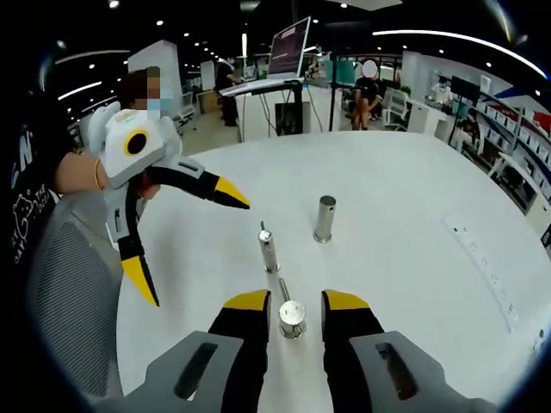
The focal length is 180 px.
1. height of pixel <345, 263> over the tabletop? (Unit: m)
It's 0.000 m up.
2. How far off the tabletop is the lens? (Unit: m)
It's 0.198 m up.
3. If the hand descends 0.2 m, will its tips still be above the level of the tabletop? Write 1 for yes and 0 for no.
0
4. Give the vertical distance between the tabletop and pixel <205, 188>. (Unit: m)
Its height is 0.092 m.
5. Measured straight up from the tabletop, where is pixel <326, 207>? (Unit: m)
Its height is 0.060 m.
